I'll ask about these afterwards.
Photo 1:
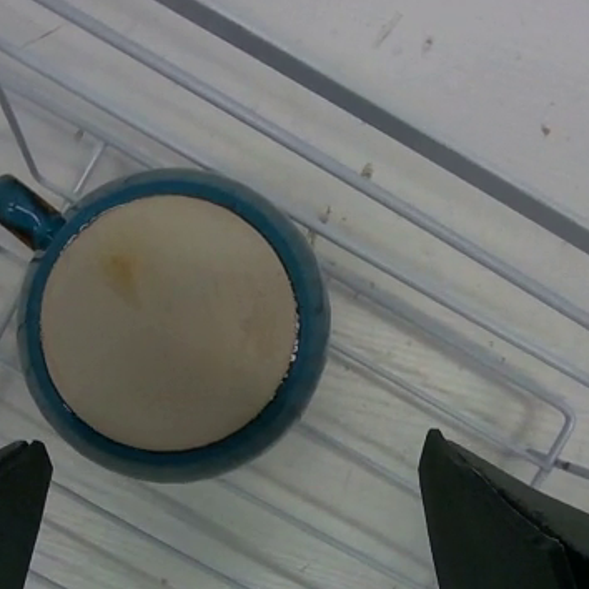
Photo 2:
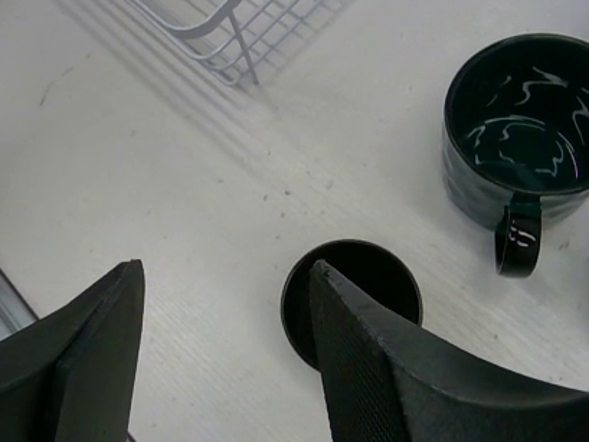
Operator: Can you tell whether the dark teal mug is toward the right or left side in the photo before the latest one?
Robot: left
